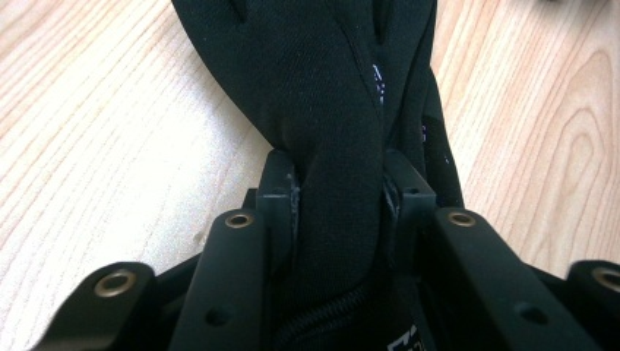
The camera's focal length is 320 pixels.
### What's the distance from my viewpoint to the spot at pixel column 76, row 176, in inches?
Its depth is about 4.3 inches.

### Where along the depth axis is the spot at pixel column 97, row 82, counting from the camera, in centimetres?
The depth is 11.9 centimetres.

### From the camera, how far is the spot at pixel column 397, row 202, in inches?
The camera is 3.2 inches from the spot at pixel column 397, row 202.

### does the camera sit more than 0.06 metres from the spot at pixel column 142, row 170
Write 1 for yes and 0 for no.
1

